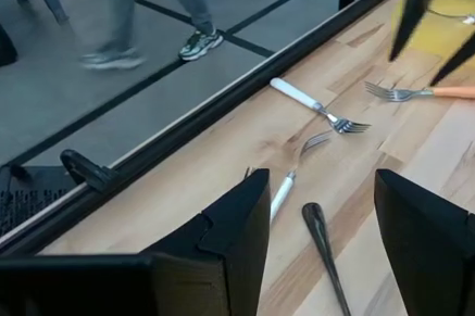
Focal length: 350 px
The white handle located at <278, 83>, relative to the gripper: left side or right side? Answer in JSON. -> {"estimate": "left"}
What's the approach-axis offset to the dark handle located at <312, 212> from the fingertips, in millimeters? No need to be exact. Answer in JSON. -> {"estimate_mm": 203}
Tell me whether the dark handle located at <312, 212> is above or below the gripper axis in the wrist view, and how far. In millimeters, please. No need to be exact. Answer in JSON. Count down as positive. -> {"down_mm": 147}
